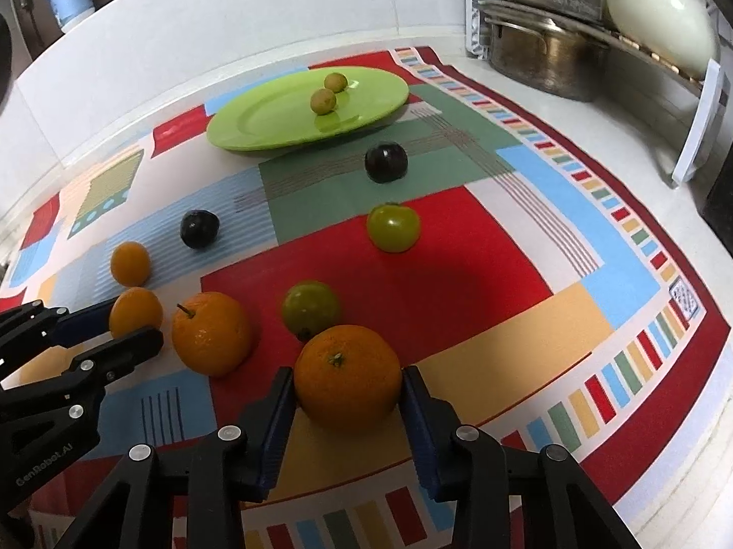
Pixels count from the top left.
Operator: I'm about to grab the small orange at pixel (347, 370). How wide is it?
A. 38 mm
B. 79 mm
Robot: A. 38 mm
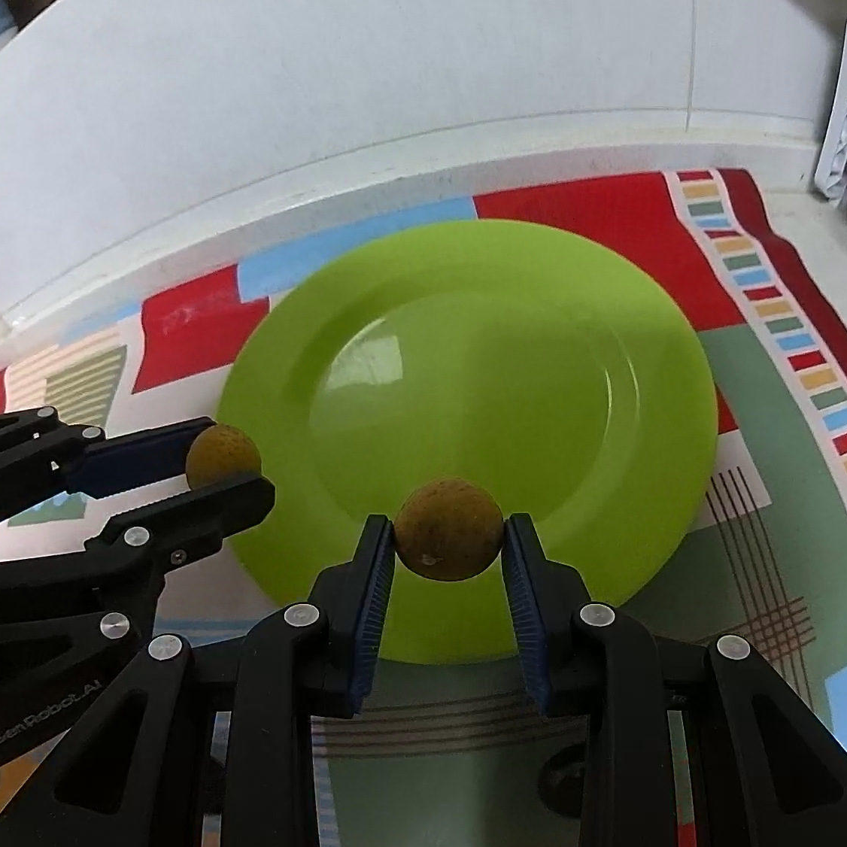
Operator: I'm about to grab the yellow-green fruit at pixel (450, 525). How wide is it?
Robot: 27 mm
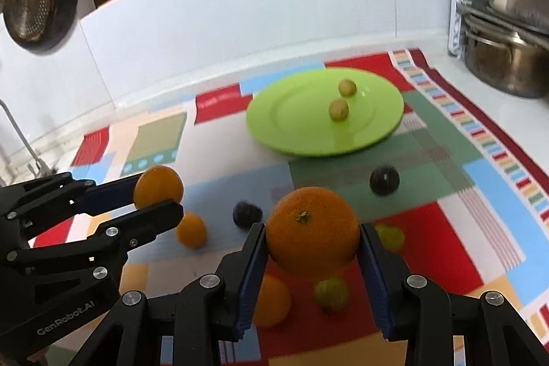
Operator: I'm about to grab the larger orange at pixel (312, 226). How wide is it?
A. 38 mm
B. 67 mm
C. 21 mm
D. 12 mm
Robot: A. 38 mm
